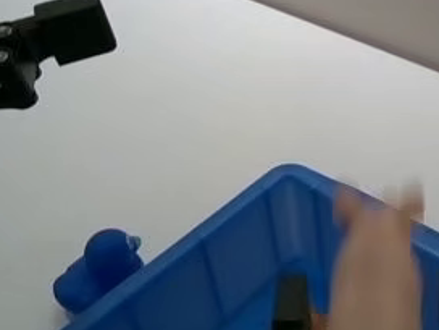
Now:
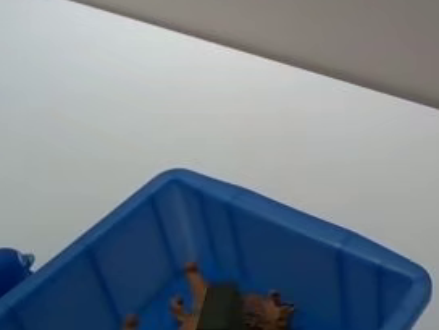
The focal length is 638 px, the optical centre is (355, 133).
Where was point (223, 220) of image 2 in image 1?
[338, 224]
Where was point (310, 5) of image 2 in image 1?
out of view
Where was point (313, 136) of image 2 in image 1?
[424, 136]
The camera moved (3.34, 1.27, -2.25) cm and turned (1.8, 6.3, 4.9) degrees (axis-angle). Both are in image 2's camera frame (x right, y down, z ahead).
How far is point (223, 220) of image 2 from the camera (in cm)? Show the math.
Same point in image 1: (338, 224)
Lens distortion: small
Corrected for the turn = (338, 224) rotated by (-1.8, -6.3, -4.9) degrees = (276, 250)
Shift in x = 276 - 223 = 53 px
Pixels from centre = 276 - 355 = -79 px
Depth = (focal length * move right - pixels from centre * move ahead) / shift = (638 * 3.34 - (-79) * (-2.25)) / 53 = (2130.92 - 177.75) / 53 = 1953.17 / 53 = 36.9 cm
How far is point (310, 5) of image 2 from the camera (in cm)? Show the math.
Same point in image 1: out of view, so can't triangulate
Estimated depth ≈ 56.5 cm
